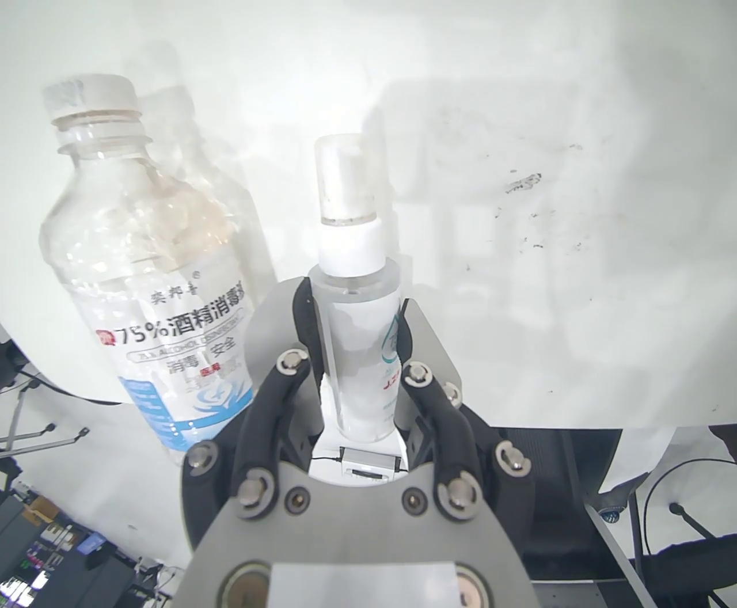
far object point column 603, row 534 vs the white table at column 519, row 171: Point column 603, row 534.
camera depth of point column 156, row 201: 10.4 centimetres.
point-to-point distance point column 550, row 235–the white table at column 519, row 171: 3.0 centimetres.
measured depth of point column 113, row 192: 9.6 centimetres.
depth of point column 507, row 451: 7.2 centimetres.
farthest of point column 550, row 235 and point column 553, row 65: Point column 550, row 235.
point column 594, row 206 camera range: 10.2 centimetres.
